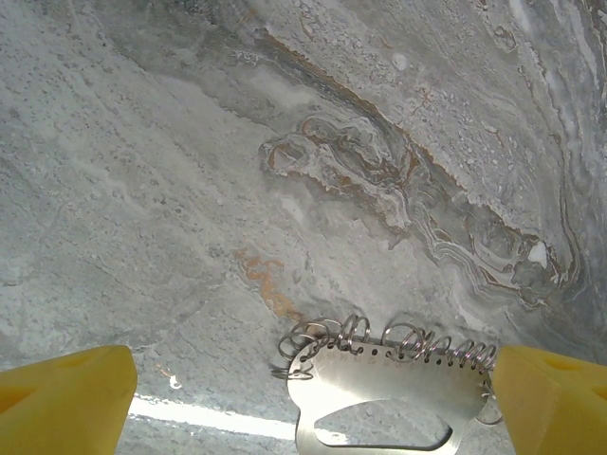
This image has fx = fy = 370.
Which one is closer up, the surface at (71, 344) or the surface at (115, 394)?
the surface at (115, 394)
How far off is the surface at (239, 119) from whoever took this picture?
195 mm
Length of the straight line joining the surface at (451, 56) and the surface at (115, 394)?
261 mm
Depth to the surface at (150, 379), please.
183 mm
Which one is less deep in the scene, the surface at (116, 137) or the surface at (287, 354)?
the surface at (116, 137)
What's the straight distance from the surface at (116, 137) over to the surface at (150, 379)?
118 mm
